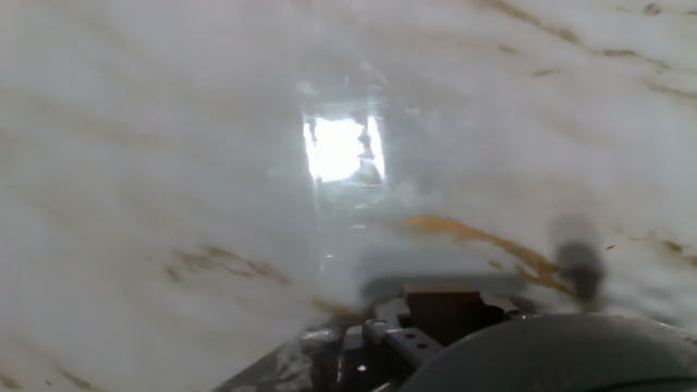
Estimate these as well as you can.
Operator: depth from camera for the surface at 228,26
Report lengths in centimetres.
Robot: 30.0
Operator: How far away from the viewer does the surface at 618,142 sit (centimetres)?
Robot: 29.3
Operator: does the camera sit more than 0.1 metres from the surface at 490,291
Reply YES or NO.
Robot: YES
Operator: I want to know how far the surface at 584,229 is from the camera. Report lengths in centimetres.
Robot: 29.1
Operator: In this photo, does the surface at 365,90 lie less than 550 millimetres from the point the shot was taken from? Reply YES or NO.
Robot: YES
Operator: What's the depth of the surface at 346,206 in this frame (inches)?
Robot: 11.6
